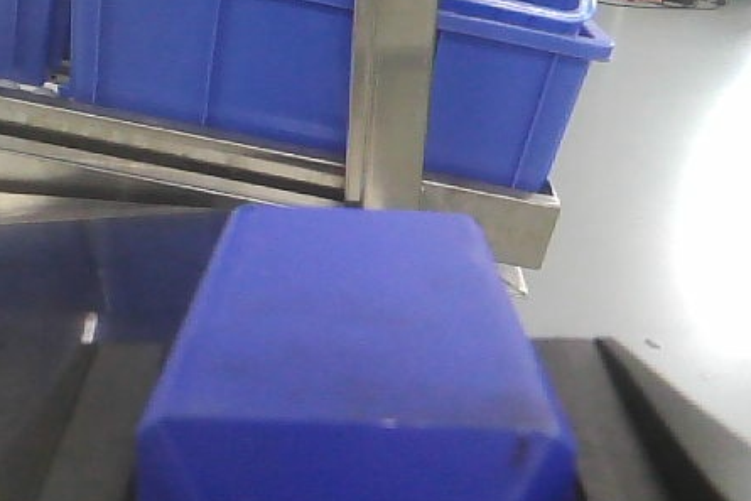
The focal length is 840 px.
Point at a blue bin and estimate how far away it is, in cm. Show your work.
Position in the image: (355, 434)
Edges: (149, 404), (557, 404)
Apparent span = 557 - 149 = 408 px
True span ≈ 3.8 cm
Distance from the camera = focal length × true span / apparent span = 840 × 3.8 / 408 = 7.8 cm
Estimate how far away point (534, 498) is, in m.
0.075
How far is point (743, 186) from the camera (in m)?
2.321
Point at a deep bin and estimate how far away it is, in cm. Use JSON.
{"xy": [186, 37], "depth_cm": 70.8}
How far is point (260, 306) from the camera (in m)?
0.095
